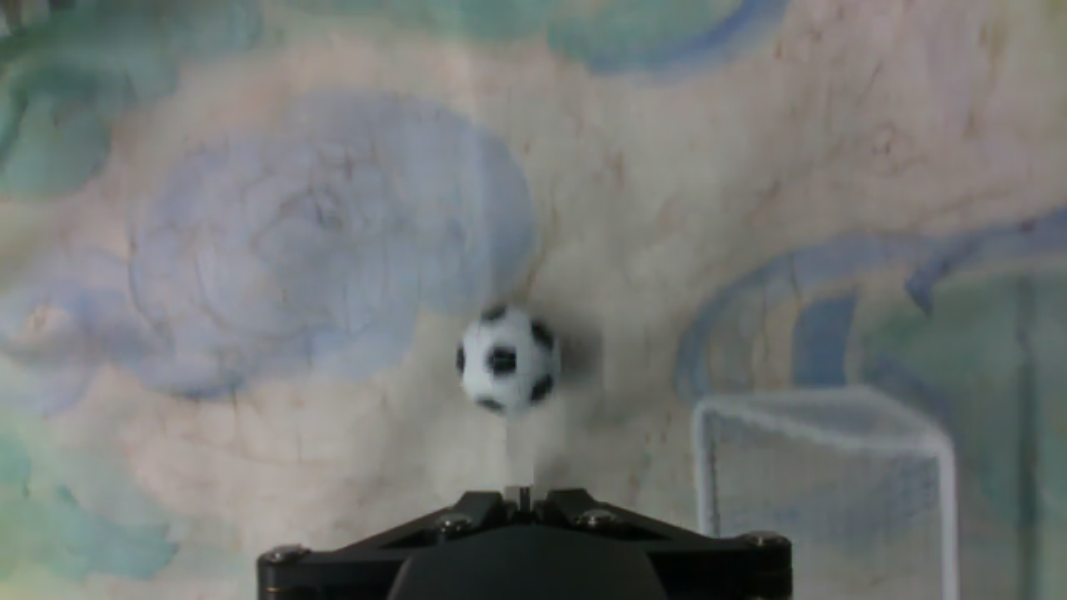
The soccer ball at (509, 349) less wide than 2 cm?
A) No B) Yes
A
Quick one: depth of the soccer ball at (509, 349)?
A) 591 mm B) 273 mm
B
